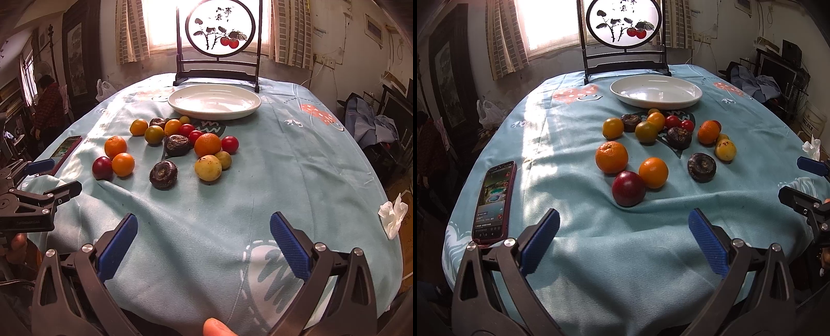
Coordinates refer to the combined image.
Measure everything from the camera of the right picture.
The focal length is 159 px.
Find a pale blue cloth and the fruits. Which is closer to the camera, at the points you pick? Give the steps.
Pale blue cloth: at (577, 258), depth ≈ 12.4 cm
Fruits: at (612, 157), depth ≈ 20.6 cm
Compare the depths: 12.4 < 20.6
Answer: pale blue cloth
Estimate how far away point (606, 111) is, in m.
0.358
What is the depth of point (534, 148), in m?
0.283
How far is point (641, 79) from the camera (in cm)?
48.5
